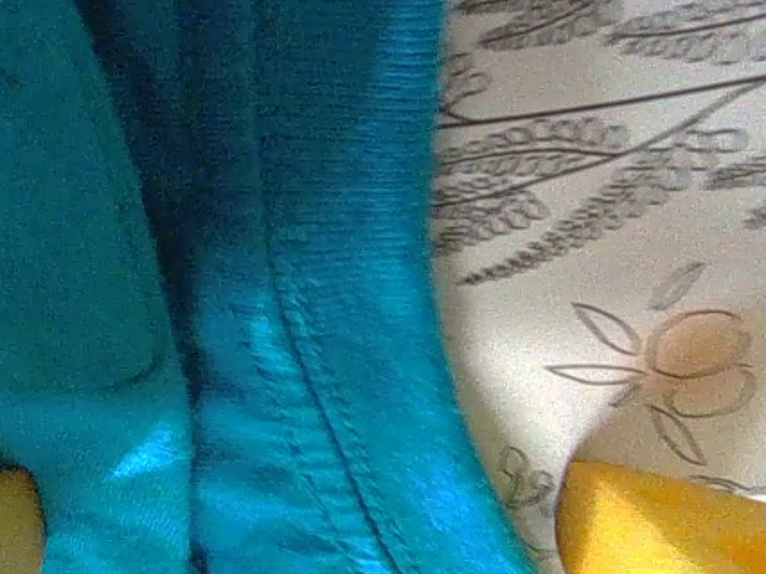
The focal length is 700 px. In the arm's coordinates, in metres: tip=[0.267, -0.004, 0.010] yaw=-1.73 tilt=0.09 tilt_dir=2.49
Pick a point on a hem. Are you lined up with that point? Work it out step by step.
Hem: at (331, 342)
Spot straight below the gripper: (300, 501)
Error right in the image ≈ 0.004 m
Error up in the image ≈ 0.027 m
Image right, in the arm's axes = (cos(yaw), sin(yaw)) = (cos(-1.73), sin(-1.73)) = (-0.159, -0.987)
Image up, in the arm's axes = (-sin(yaw), cos(yaw)) = (0.987, -0.159)
Move = error right × image right + error up × image up = 0.004 × (-0.159, -0.987) + 0.027 × (0.987, -0.159) = (0.026, -0.008) m
New position = tip + move = (0.267, -0.004) + (0.026, -0.008) = (0.293, -0.012) m
Distance to move = √(0.026² + (-0.008)²) = 0.027 m
Lined up (within 0.02 m)? 0.027 ≥ 0.02, so no
